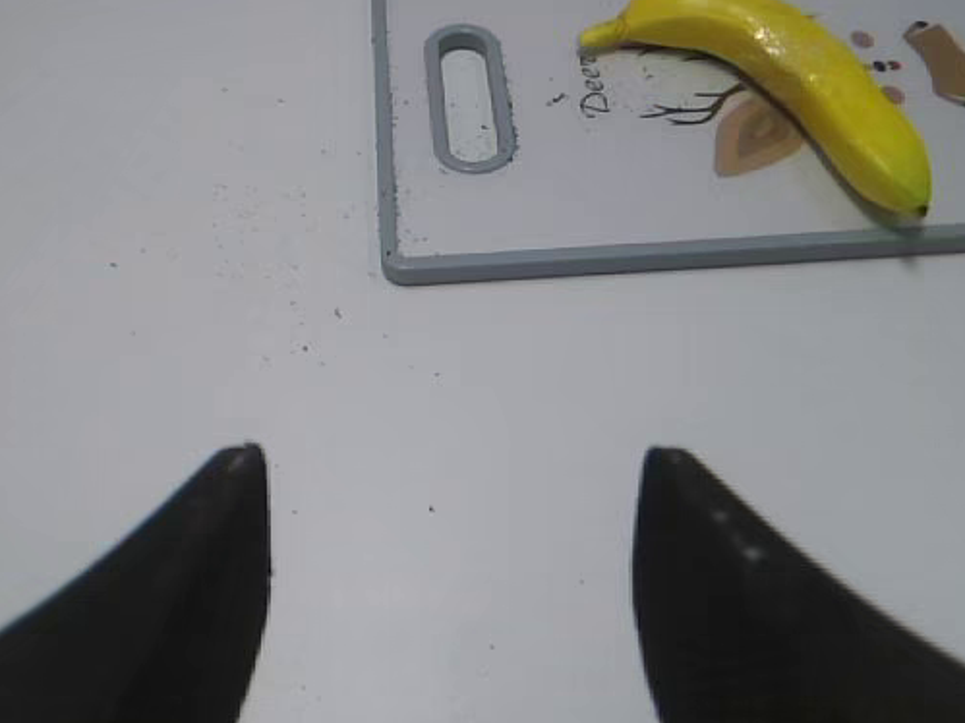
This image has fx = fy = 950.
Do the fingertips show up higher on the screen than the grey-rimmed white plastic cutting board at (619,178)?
no
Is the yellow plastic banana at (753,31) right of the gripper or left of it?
right
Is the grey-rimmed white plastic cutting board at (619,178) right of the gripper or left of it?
right
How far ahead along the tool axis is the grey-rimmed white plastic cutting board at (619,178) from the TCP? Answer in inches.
roughly 13.4 inches
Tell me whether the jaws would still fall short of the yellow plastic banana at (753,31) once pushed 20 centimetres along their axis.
yes
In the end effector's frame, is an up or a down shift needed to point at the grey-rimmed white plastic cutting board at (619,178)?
down
